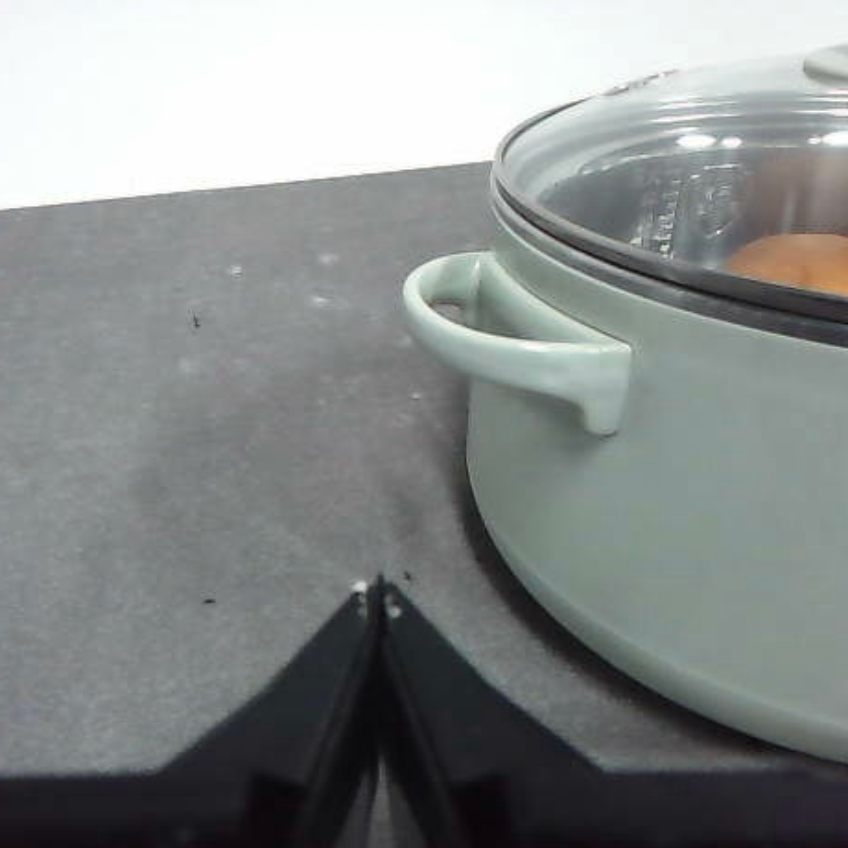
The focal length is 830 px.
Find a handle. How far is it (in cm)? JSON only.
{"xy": [581, 369], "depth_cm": 20.8}
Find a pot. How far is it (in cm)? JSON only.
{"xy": [708, 443], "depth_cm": 20.0}
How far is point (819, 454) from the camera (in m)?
0.18
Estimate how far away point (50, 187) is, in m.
0.71
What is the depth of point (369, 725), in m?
0.11
